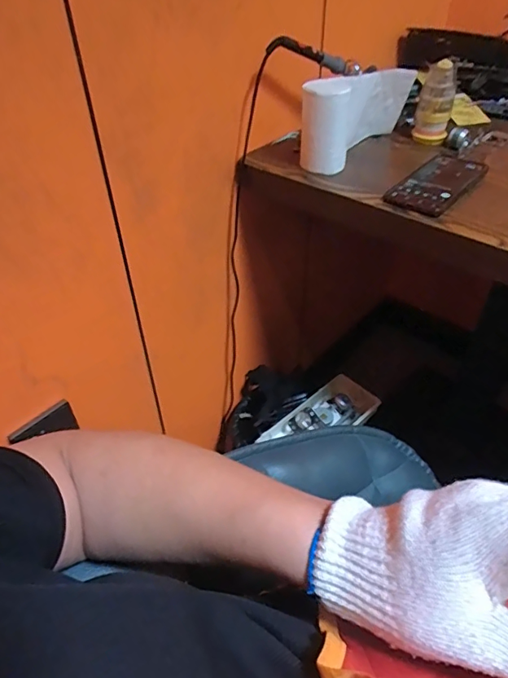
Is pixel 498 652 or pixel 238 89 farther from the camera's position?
pixel 238 89

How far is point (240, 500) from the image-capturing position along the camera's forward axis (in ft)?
0.996

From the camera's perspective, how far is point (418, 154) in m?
0.697

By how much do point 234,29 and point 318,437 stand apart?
476 millimetres

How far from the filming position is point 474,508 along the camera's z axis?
0.754 ft

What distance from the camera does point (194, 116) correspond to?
0.570m

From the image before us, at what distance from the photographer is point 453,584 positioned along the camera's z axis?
8.73 inches

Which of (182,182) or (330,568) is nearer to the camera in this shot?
(330,568)

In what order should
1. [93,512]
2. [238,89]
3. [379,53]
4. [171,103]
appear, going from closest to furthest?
1. [93,512]
2. [171,103]
3. [238,89]
4. [379,53]

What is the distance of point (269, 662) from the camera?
221 millimetres

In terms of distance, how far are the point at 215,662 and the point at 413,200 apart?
1.664 ft

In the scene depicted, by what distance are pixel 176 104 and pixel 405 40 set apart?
0.516 m

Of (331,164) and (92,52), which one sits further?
(331,164)

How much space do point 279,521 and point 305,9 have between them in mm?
634

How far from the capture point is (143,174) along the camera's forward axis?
1.889ft

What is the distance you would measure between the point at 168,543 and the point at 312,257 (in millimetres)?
680

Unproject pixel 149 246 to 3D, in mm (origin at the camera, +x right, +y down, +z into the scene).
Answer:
(-145, -128, 659)

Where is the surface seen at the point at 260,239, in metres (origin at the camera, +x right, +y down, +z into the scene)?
(0.010, -0.165, 0.790)

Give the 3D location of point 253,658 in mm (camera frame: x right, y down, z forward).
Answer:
(0, 149, 221)

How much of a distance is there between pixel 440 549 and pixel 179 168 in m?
0.527

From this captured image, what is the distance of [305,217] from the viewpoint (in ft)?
2.691

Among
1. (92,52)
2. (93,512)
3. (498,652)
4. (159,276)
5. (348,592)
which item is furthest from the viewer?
(159,276)

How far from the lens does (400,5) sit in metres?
0.781
